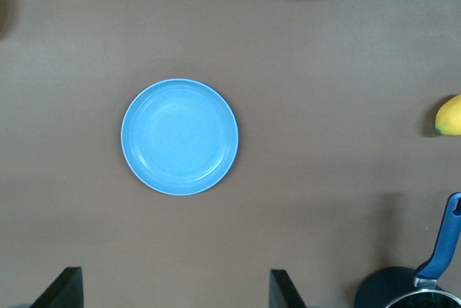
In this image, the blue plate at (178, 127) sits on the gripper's left.
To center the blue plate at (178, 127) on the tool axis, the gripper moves 0.02 metres left and 0.07 metres up.
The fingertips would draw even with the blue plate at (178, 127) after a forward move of 0.40 metres.
